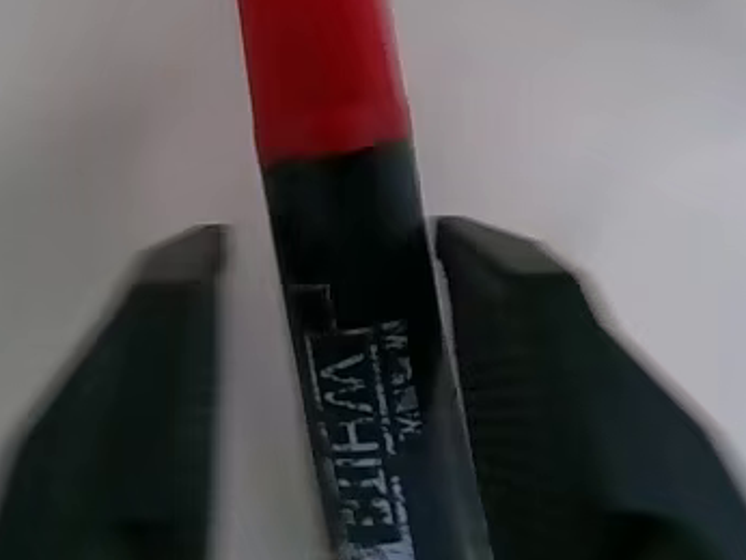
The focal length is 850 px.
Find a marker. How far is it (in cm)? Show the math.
Location: (330, 110)
Edge pixels: (286, 292), (433, 268)
Size in the image = √((433 − 286)² + (292 − 268)²) = 149 px
True size ≈ 1.6 cm
Distance from the camera = focal length × true size ÷ size in the image = 850 × 1.6 ÷ 149 = 9.1 cm
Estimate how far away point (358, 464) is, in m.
0.090
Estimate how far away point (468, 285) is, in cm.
8.7
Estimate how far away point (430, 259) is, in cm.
9.4
